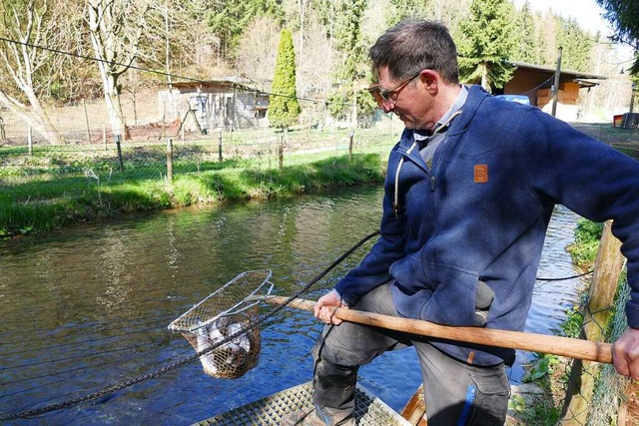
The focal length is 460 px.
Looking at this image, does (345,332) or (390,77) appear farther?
(345,332)

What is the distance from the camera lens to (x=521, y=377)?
4488 millimetres

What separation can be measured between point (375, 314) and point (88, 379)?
3.85 metres

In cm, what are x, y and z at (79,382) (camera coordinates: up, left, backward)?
(-174, 246, -473)

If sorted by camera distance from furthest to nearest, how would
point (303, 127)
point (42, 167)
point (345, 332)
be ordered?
point (303, 127) → point (42, 167) → point (345, 332)

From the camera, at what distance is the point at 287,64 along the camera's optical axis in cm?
3191

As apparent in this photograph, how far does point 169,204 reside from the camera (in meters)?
12.6

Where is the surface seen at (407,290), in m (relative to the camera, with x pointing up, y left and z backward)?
(-0.38, -0.43, -2.23)

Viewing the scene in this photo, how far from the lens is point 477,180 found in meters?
1.80

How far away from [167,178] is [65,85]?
21602mm

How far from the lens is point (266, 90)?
37.9 metres

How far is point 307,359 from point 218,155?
51.0 feet

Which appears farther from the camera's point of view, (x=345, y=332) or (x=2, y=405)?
(x=2, y=405)

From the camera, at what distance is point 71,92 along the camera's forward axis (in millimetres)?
30172

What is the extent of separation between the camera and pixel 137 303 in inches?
262

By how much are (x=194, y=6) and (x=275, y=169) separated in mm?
14108

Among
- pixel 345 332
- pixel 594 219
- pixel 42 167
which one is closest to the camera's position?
pixel 594 219

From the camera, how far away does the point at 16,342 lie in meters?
5.54

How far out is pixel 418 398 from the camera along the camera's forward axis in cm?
368

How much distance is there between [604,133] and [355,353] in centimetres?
2790

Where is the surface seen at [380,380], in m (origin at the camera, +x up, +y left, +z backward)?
(-1.71, -0.63, -4.71)

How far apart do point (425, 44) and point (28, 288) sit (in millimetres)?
7536

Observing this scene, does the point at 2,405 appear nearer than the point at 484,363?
No
